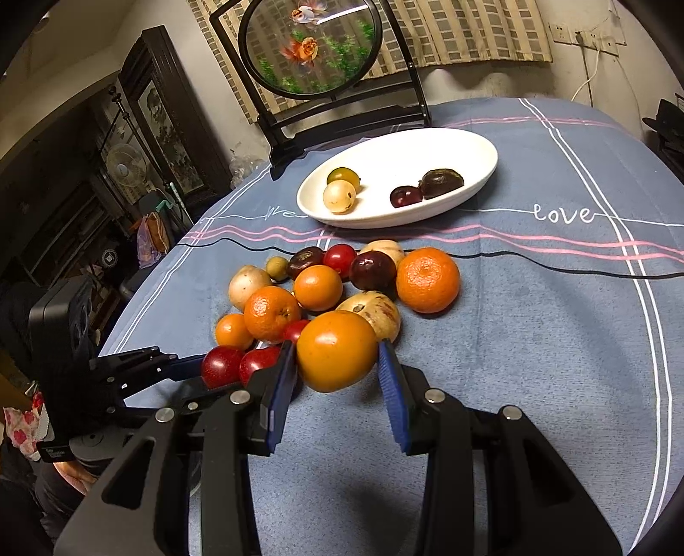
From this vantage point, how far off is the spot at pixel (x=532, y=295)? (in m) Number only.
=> 0.143
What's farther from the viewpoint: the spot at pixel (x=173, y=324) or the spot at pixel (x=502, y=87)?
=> spot at pixel (x=502, y=87)
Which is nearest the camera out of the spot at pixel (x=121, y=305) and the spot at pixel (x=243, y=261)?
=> spot at pixel (x=243, y=261)
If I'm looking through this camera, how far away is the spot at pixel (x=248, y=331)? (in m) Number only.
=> 0.206
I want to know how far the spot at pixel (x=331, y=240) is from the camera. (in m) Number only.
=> 0.279
